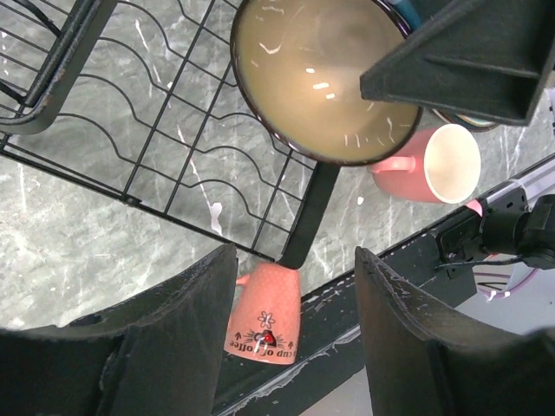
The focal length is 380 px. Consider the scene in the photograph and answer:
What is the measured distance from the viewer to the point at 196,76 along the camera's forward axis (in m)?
0.374

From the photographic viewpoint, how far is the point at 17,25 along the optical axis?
0.320 meters

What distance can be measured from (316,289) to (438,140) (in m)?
0.215

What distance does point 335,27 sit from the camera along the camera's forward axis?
0.650 feet

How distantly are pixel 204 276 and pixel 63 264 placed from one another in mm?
282

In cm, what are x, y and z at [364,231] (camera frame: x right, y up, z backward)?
(10.8, -2.9, -45.5)

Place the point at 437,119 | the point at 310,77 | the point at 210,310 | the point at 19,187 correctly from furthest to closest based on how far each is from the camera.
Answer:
the point at 437,119 > the point at 19,187 > the point at 310,77 > the point at 210,310

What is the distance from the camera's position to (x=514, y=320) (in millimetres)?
569

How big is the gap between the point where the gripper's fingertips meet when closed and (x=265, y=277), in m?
0.217

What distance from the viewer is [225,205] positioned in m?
0.389

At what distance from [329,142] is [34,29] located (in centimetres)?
26.7

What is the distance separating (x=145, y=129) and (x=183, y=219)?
9.1 cm

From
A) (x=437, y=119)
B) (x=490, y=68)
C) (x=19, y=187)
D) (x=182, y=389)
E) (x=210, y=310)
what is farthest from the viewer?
(x=437, y=119)

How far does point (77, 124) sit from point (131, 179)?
0.063 meters

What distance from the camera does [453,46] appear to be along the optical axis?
0.524 ft

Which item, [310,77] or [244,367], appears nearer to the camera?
[310,77]

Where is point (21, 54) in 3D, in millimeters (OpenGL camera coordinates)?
(-207, 125, -321)

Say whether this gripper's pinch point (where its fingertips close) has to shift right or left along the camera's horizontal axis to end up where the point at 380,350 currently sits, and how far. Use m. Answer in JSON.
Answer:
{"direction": "right", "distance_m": 0.019}

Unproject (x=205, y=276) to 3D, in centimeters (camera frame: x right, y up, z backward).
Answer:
(-2.0, -1.9, -10.6)

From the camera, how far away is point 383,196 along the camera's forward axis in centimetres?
46.6

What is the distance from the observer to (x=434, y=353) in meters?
0.053

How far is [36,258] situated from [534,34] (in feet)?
1.230

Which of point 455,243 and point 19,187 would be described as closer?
point 19,187

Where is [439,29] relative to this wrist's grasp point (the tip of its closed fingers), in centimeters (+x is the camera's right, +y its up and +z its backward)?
(6.3, 9.6, -0.7)

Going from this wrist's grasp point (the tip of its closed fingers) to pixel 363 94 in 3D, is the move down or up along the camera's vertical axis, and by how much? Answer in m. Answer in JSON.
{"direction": "up", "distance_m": 0.077}

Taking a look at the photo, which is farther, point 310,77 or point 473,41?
point 310,77

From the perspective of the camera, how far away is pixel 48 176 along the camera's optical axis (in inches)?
12.98
